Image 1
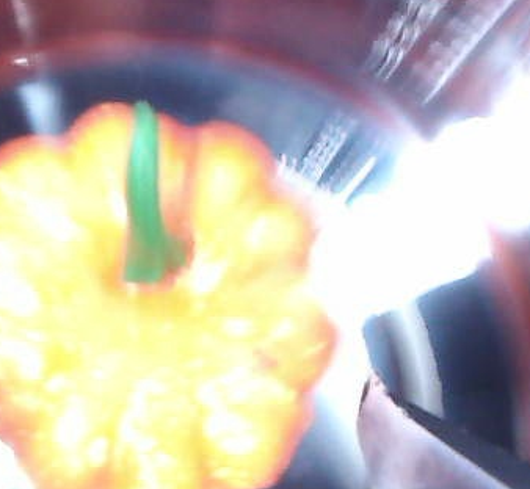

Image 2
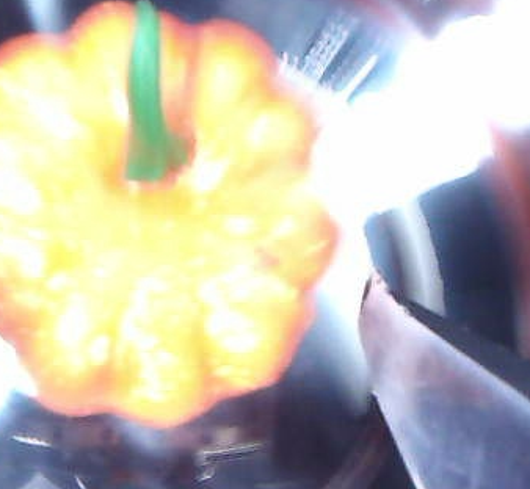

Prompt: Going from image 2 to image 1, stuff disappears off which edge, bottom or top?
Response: bottom

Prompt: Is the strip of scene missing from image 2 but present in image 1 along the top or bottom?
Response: top

